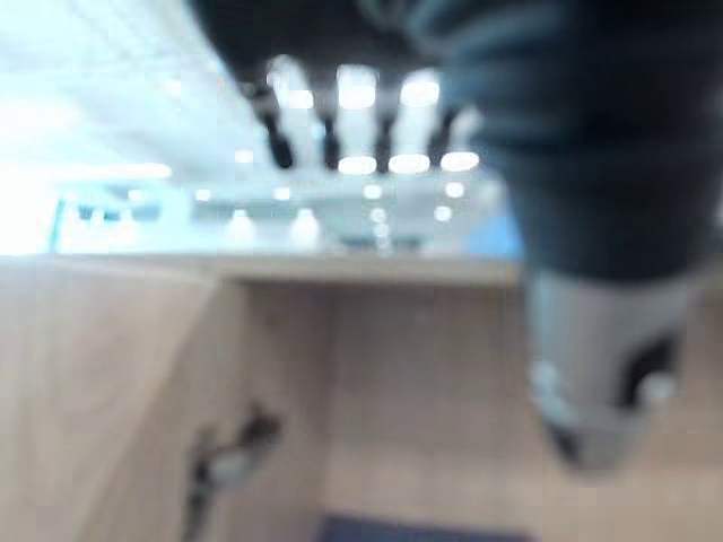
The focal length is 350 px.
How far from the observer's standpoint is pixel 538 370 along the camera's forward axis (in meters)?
0.136

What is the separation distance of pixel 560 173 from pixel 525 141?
0.45 inches

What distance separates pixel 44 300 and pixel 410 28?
13.4 centimetres

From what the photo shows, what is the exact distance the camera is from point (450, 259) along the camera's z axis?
19.7cm

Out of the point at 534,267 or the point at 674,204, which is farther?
the point at 534,267

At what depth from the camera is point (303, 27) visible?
0.265ft

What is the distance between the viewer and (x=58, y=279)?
116 millimetres

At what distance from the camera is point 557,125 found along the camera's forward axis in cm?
8.0

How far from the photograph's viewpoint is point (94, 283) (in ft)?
0.404

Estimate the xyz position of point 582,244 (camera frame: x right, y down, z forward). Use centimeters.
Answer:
(5.7, -1.3, 9.4)

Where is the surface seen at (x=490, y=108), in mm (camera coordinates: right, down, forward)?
(29, -45, 86)

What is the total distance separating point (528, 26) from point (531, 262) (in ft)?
0.197

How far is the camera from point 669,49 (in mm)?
66

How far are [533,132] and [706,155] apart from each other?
1.47 inches

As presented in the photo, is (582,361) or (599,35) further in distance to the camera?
(582,361)

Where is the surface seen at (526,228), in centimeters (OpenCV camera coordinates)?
(4.4, -1.8, 10.0)

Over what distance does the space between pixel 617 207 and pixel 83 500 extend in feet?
0.536

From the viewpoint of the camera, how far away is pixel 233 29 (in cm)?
8.1

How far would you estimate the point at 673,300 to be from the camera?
0.332 ft

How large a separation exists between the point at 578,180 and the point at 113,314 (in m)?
0.148

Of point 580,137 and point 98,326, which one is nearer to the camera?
point 580,137
